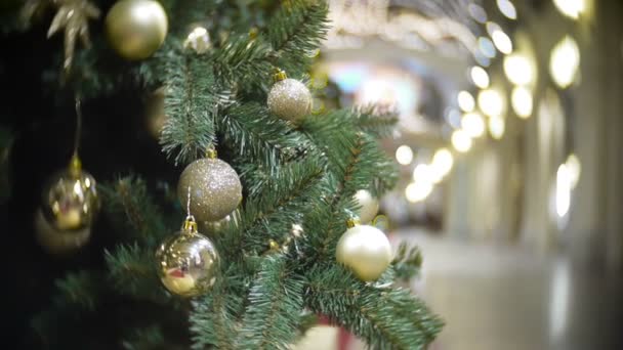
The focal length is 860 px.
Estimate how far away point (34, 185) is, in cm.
116.4
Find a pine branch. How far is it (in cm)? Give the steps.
Location: (190, 106)
Edges: (188, 162), (191, 54)
Apparent size = √((191 − 188)² + (162 − 54)²) = 108 px
Actual size ≈ 10.9 cm
Depth = focal length × actual size ÷ apparent size = 860 × 10.9 ÷ 108 = 86.8 cm
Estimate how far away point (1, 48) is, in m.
1.106
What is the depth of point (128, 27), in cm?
91.8
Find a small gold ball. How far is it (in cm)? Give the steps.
Location: (210, 188)
Edges: (187, 167), (233, 210)
Apparent size = √((233 − 187)² + (210 − 167)²) = 63 px
Actual size ≈ 6.1 cm
Depth = focal length × actual size ÷ apparent size = 860 × 6.1 ÷ 63 = 83.3 cm
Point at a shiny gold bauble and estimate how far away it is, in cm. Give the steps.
Location: (188, 262)
Edges: (185, 222), (189, 296)
Apparent size = √((189 − 185)² + (296 − 222)²) = 74 px
Actual size ≈ 7.0 cm
Depth = focal length × actual size ÷ apparent size = 860 × 7.0 ÷ 74 = 81.4 cm
